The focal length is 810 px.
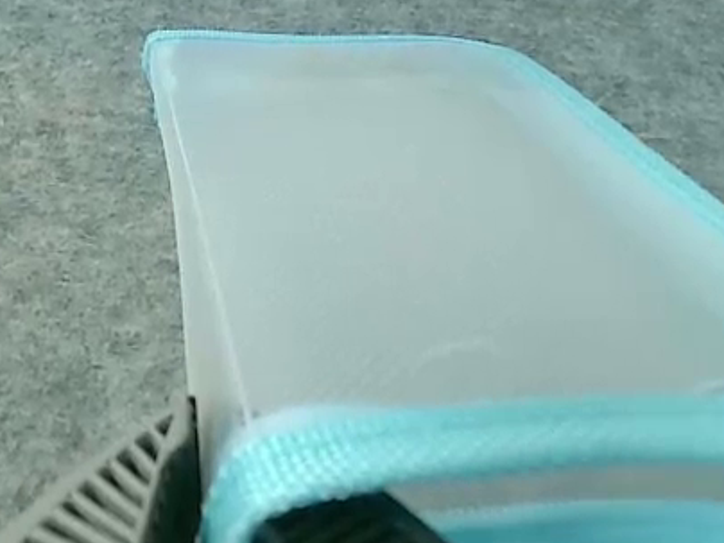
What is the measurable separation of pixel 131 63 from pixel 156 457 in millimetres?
229

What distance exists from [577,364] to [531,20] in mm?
179

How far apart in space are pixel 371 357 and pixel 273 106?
109 millimetres

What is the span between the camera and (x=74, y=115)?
28.6 centimetres

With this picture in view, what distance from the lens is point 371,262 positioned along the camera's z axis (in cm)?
22.6

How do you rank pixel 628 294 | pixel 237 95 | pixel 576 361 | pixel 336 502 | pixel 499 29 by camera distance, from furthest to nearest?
pixel 499 29
pixel 237 95
pixel 628 294
pixel 576 361
pixel 336 502

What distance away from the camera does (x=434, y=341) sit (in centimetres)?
20.8

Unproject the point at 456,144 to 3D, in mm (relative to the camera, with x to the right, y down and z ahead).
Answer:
(30, -41, 268)

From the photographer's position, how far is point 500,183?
0.257 meters

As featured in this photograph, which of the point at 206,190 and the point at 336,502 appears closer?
the point at 336,502

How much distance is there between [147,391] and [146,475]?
0.386 feet

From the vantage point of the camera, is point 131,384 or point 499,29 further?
point 499,29

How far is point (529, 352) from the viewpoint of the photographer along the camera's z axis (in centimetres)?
21.2

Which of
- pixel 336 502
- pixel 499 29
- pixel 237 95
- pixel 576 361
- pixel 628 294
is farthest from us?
pixel 499 29

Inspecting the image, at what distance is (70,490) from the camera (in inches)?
3.97

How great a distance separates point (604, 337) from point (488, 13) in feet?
0.560

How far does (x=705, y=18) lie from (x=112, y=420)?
11.18 inches

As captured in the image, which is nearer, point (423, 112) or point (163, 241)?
point (163, 241)

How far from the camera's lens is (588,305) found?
9.04 inches

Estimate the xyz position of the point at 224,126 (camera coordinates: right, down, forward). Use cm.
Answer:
(-4.5, -4.7, 26.2)

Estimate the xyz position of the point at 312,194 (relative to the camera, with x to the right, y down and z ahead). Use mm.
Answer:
(-15, -23, 243)

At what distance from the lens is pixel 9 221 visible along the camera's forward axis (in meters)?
0.254

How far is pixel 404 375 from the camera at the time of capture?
19.8cm
